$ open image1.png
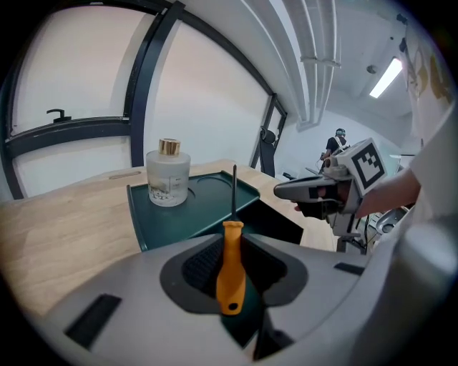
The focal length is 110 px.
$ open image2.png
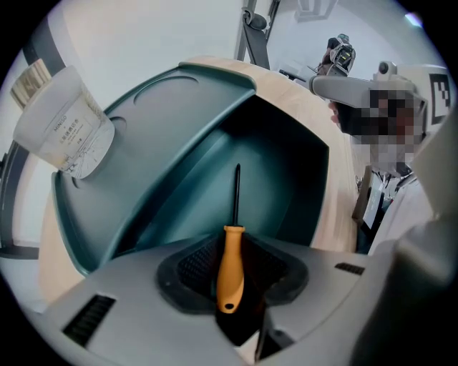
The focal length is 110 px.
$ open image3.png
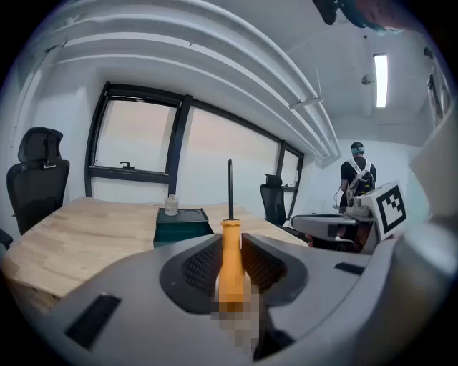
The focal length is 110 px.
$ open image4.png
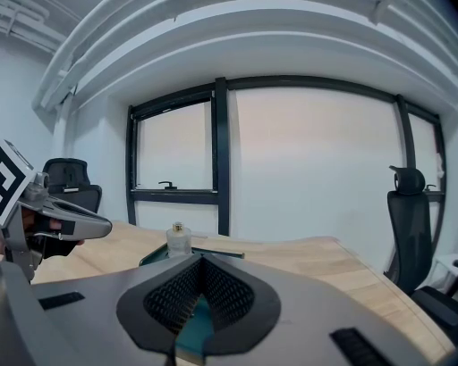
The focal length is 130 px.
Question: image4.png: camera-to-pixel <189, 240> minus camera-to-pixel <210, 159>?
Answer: Something like -633 mm.

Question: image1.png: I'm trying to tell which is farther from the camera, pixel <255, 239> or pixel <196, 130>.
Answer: It would be pixel <196, 130>.

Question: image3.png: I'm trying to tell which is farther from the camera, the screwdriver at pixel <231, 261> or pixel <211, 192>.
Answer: Pixel <211, 192> is the more distant one.

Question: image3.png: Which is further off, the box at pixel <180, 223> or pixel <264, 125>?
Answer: The more distant is pixel <264, 125>.

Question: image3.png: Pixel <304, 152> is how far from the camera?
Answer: Pixel <304, 152> sits about 2132 mm away.

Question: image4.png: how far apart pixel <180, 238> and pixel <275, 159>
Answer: I get 798 mm.

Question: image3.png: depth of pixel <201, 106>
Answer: Estimated at 1013 mm.

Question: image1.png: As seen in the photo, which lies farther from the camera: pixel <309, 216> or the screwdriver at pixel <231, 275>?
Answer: Pixel <309, 216>.

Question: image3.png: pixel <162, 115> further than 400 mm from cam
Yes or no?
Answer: Yes

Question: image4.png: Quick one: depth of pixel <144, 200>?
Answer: About 1008 mm from the camera.

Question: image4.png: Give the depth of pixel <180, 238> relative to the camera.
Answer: Estimated at 304 mm.

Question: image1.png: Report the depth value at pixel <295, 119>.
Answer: Depth: 2002 mm.

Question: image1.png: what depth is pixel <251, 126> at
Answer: It's roughly 1395 mm from the lens.

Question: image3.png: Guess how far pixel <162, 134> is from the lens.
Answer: About 902 mm from the camera.

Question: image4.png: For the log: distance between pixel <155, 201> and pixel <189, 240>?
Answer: ~835 mm

